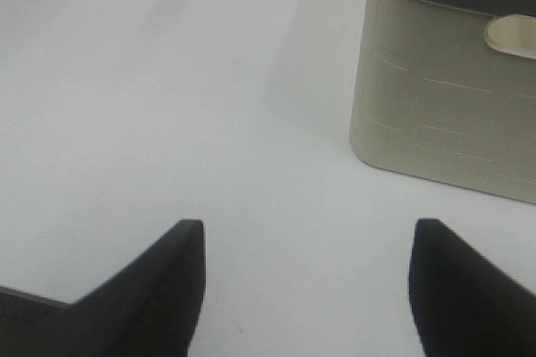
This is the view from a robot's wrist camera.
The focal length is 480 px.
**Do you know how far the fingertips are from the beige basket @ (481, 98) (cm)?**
23.2

